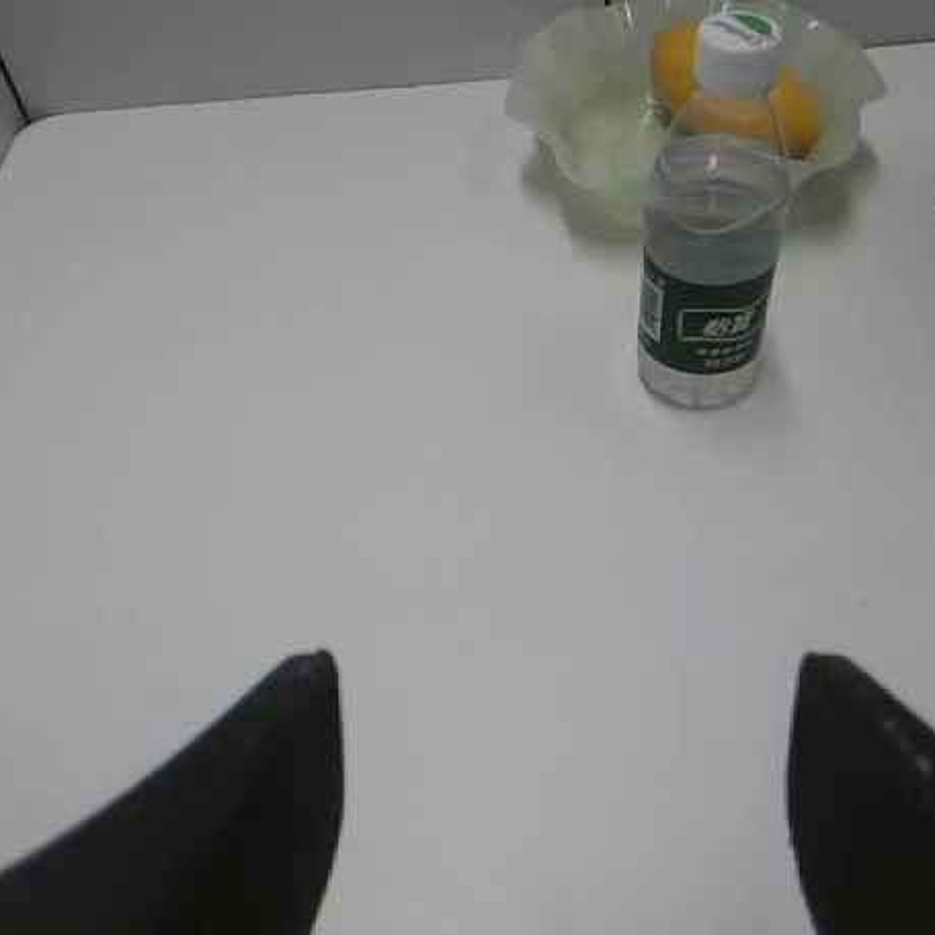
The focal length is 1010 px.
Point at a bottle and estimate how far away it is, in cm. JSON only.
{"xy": [718, 183], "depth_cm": 39.5}
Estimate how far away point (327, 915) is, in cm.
33.3
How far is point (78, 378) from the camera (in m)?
0.508
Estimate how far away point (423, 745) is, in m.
0.371
